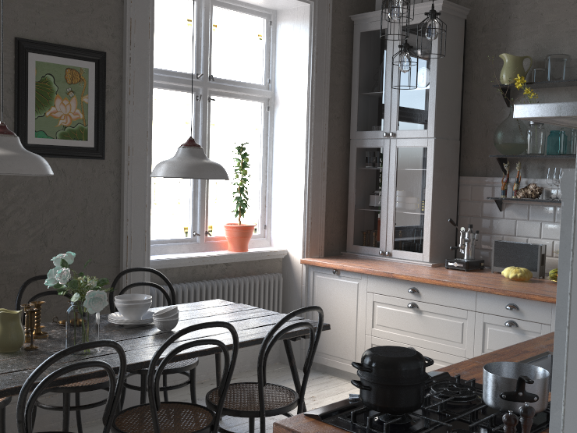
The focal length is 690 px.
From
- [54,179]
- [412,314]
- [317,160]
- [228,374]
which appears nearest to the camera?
[228,374]

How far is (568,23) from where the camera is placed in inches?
181

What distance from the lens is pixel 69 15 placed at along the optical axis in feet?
12.7

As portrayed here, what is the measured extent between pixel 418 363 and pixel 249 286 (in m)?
3.43

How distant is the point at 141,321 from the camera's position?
3345 millimetres

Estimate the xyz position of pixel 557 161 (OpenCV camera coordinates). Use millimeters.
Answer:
(1849, -376, 4677)

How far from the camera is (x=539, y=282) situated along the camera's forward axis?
14.1 ft

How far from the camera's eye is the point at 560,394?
1226 millimetres

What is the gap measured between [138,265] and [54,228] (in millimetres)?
571

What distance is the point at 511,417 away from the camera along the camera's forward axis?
1466 millimetres

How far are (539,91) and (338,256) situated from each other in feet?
6.34

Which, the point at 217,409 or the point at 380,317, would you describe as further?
the point at 380,317

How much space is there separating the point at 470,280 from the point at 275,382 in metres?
1.59

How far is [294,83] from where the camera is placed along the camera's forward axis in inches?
209

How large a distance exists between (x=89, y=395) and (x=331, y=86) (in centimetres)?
286

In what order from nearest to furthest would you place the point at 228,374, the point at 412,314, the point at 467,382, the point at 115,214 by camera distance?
the point at 467,382
the point at 228,374
the point at 115,214
the point at 412,314

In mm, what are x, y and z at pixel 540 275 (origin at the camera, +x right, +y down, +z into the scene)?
(1665, 391, 4486)

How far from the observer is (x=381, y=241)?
208 inches

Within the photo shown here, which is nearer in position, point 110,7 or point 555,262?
point 110,7

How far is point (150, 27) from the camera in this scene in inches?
166

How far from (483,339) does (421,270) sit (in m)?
0.75

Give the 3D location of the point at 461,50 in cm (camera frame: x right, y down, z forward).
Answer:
(129, -124, 509)
